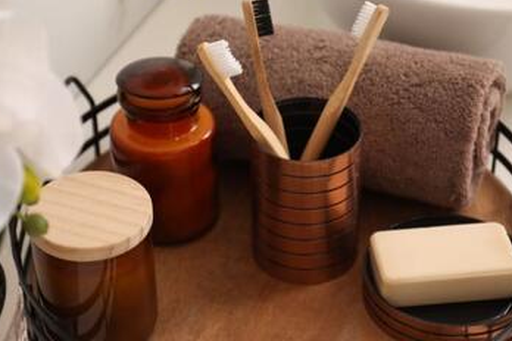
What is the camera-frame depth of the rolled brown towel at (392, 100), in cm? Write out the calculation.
Edges: (176, 53), (500, 117)
Actual size parallel to the image plane ≈ 20.9 cm
Apparent size = √((500 − 176)² + (117 − 53)²) = 330 px
Focal length ≈ 1010 px
Depth = focal length × actual size / apparent size = 1010 × 20.9 / 330 = 64.0 cm
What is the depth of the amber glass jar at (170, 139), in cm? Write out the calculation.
Edges: (159, 57), (166, 244)
Actual size parallel to the image plane ≈ 11.4 cm
Apparent size = √((166 − 159)² + (244 − 57)²) = 187 px
Depth = focal length × actual size / apparent size = 1010 × 11.4 / 187 = 61.6 cm
